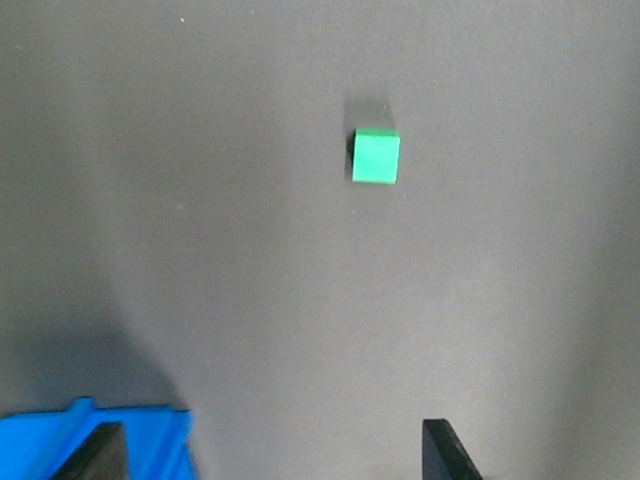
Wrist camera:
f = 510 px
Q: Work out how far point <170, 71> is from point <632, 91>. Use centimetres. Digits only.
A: 37.5
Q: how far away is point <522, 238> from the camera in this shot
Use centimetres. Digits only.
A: 46.4
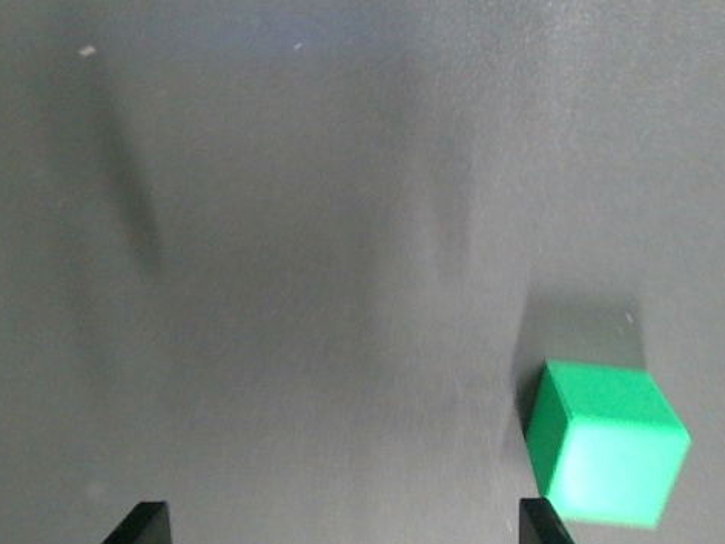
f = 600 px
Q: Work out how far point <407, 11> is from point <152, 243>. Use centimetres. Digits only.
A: 10.1
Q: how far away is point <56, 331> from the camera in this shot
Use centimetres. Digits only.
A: 20.1
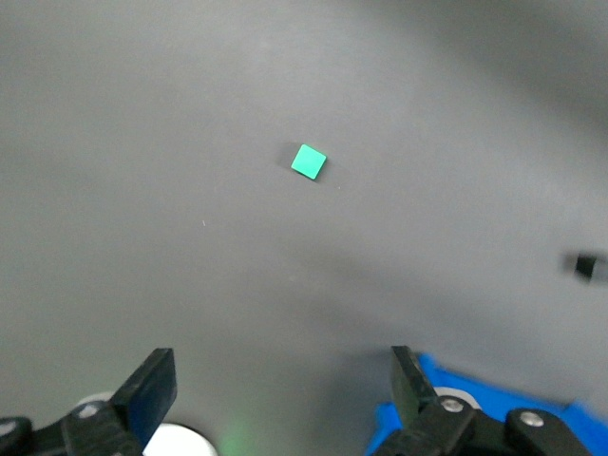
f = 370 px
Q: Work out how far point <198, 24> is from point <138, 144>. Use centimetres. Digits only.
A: 19.0
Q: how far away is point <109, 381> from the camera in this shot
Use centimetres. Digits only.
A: 64.6
